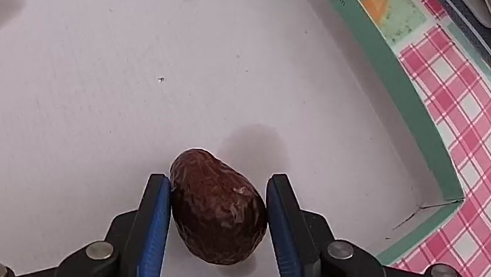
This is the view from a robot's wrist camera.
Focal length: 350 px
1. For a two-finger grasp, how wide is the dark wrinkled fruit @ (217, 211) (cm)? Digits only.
3.6
